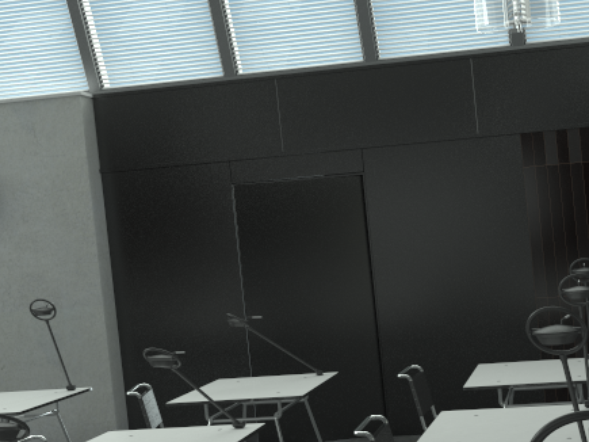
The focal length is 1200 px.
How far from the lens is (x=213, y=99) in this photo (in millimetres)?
8417

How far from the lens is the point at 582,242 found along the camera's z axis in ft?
25.7

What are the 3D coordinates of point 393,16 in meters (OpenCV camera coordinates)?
(0.66, -1.36, 8.08)

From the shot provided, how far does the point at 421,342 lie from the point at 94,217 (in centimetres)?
242

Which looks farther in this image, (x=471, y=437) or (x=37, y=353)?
(x=37, y=353)

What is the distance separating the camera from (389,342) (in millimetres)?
8159

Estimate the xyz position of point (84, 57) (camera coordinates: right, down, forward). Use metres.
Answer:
(-1.46, -1.13, 8.54)

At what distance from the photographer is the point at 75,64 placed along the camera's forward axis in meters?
8.59

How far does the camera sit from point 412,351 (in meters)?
8.12

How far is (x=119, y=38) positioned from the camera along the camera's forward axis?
8495 millimetres

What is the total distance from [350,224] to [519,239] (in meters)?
1.16

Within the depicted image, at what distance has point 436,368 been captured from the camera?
809cm

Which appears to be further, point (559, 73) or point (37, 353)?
point (37, 353)

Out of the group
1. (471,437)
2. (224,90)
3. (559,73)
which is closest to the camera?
(471,437)

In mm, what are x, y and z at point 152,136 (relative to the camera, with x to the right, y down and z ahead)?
(-990, -588, 8517)

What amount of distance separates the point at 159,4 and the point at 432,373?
313cm

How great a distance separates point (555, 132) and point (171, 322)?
2971 mm

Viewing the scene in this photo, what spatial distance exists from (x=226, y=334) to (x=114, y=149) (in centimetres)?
152

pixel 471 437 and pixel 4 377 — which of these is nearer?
pixel 471 437

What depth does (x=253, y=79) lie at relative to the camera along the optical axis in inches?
329

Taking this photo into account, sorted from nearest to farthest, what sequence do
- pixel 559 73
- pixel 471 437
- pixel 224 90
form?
pixel 471 437 → pixel 559 73 → pixel 224 90

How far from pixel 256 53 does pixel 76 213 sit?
1.67 meters

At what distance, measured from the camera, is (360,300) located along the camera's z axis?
27.0 ft
